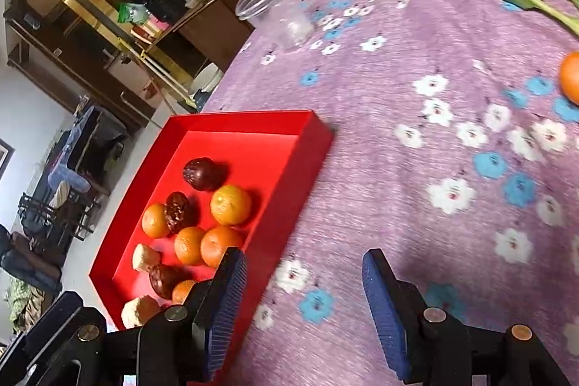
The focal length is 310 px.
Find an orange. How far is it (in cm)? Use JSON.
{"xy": [230, 204], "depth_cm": 22.7}
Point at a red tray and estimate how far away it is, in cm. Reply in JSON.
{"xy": [272, 152], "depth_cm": 26.9}
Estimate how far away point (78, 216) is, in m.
2.99
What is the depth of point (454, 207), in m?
0.15
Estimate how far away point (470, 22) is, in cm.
21.1
